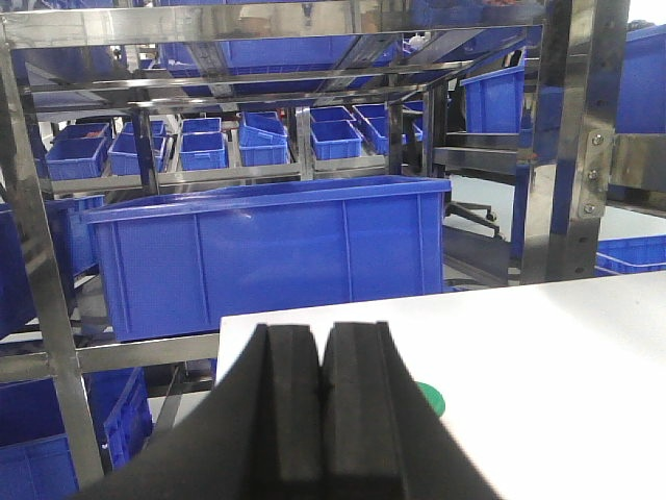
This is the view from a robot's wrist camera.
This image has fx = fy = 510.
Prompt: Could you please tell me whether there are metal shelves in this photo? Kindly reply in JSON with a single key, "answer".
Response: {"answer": "yes"}

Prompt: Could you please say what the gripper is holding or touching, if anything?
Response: The dark gripper fingers don't appear to be holding anything.

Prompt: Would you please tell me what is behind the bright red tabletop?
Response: The tabletop is actually white, and behind it is a metal rack holding plastic bins.

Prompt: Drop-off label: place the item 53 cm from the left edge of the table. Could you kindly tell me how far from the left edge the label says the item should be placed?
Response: The label says the item should be placed 53 cm from the left edge.

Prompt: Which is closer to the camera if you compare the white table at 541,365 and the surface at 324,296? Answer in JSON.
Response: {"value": "white table at 541,365"}

